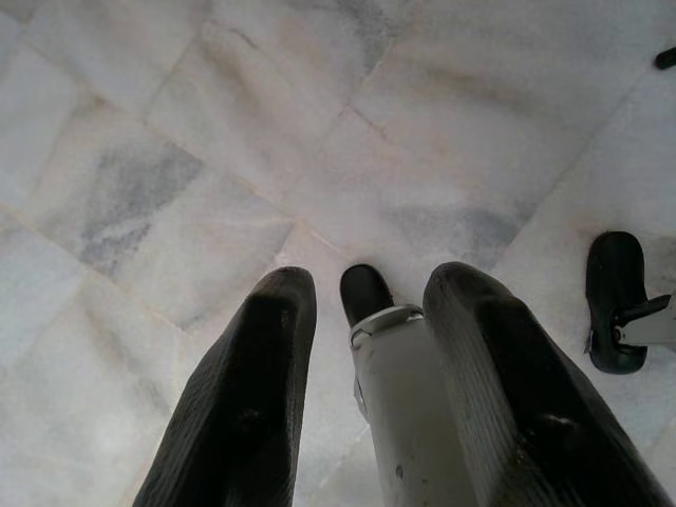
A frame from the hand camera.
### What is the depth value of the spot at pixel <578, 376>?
About 64 millimeters from the camera.

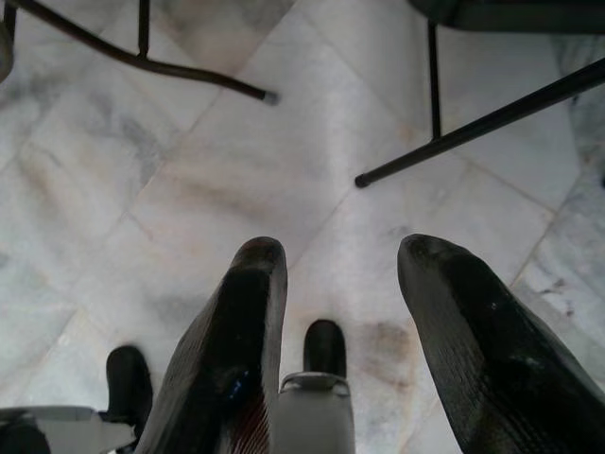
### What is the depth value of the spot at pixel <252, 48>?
About 762 millimeters from the camera.

